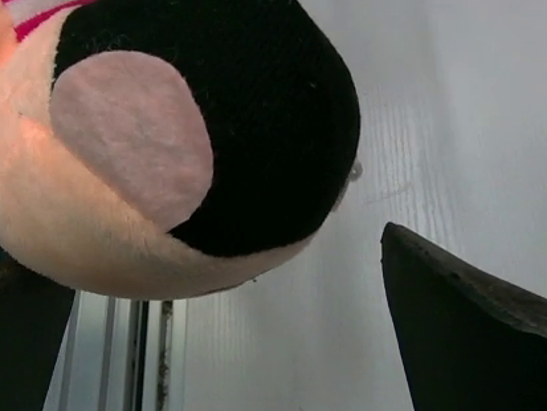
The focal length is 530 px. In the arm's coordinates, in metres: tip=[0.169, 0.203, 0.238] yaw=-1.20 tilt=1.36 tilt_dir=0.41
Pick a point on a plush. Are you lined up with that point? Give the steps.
Plush: pixel (152, 131)
Going straight down, the gripper lands at: (229, 240)
Error right in the image ≈ 0.001 m
Error up in the image ≈ -0.004 m
Image right, in the arm's axes = (cos(yaw), sin(yaw)) = (cos(-1.20), sin(-1.20)) = (0.362, -0.932)
Image up, in the arm's axes = (-sin(yaw), cos(yaw)) = (0.932, 0.362)
Move = error right * image right + error up * image up = 0.001 * (0.362, -0.932) + (-0.004) * (0.932, 0.362) = (-0.003, -0.002) m
Goal = tip + move = (0.169, 0.203) + (-0.003, -0.002) = (0.166, 0.201) m
Length of the move = sqrt((-0.003)^2 + (-0.002)^2) = 0.004 m
Lined up (within 0.02 m)? 0.004 < 0.02, so yes
